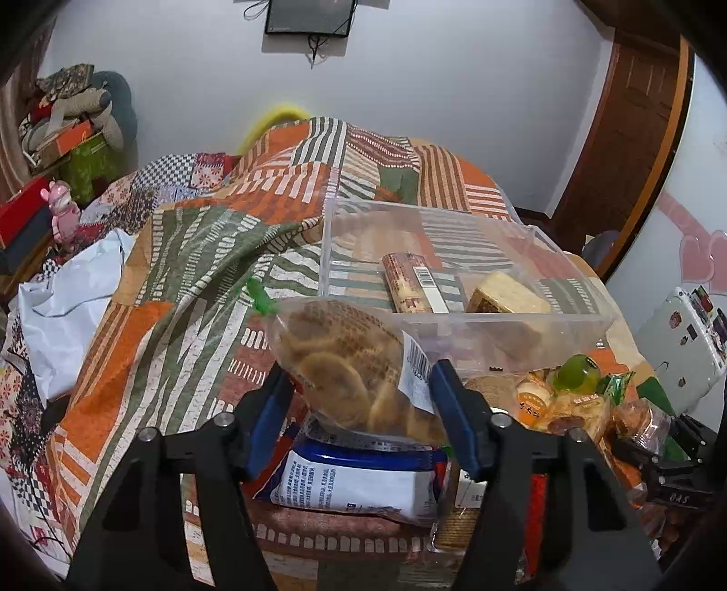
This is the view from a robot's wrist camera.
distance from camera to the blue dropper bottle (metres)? not in this picture
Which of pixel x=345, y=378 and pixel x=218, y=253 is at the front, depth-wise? pixel x=345, y=378
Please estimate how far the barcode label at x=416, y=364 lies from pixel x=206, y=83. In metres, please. 1.577 m
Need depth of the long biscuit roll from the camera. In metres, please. 0.248 m
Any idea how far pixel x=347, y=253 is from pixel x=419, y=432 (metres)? 0.245 m
